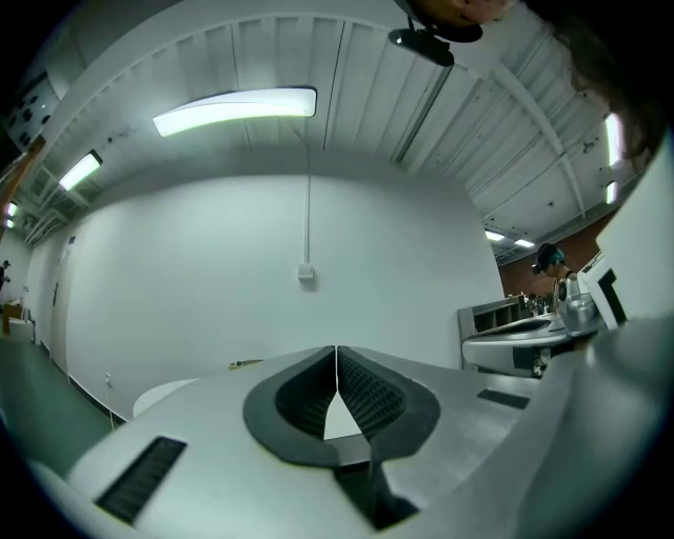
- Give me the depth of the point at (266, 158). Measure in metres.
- 1.069m
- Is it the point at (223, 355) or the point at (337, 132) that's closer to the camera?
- The point at (223, 355)
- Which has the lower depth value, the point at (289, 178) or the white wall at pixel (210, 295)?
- The white wall at pixel (210, 295)
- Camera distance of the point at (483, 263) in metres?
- 1.171m
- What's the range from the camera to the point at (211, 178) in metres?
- 0.944m
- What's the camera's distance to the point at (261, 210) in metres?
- 0.939m
